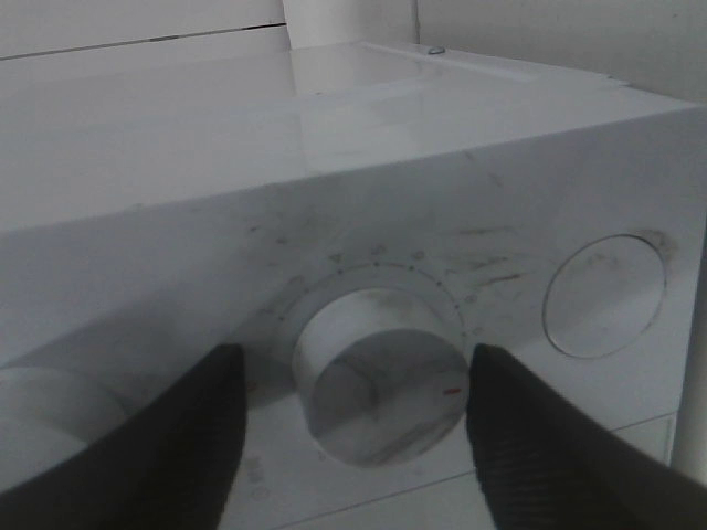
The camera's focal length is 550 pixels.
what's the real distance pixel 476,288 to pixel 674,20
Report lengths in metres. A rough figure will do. Approx. 0.10 metres
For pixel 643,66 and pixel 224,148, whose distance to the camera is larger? Pixel 643,66
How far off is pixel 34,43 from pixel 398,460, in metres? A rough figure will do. Approx. 0.76 metres
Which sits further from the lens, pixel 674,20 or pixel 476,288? Pixel 674,20
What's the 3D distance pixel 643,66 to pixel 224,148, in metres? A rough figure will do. Approx. 0.13 metres
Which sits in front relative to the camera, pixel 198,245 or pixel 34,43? Pixel 198,245
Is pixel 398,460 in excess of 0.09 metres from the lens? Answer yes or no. Yes
